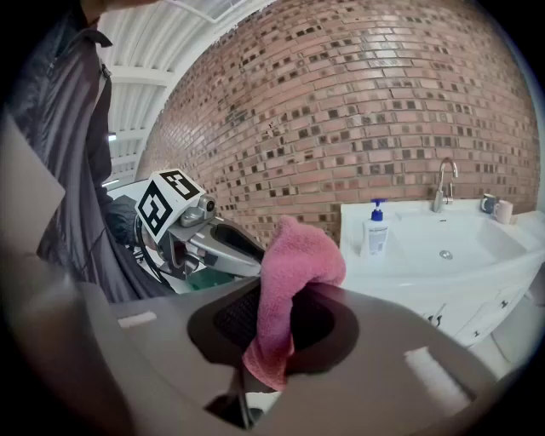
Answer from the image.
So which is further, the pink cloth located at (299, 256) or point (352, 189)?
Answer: point (352, 189)
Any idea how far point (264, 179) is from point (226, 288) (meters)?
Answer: about 0.811 m
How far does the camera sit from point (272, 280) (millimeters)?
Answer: about 84 mm
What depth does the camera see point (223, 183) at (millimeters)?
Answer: about 1034 mm
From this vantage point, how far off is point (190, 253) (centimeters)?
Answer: about 15.0 cm
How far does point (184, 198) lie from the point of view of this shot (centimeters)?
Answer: about 14.3 cm
